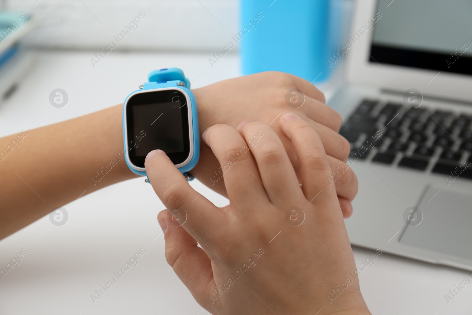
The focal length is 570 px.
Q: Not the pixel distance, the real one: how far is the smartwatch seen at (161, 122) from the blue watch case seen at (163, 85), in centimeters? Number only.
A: 2.2
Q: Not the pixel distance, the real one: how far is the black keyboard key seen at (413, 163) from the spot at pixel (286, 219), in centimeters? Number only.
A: 12.4
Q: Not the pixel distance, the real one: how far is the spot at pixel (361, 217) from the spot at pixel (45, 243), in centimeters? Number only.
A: 17.2
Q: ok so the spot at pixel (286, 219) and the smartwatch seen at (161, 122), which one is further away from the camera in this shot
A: smartwatch seen at (161, 122)
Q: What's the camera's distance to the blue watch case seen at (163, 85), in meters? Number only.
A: 0.298
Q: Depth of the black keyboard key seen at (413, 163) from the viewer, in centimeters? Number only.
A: 33.3
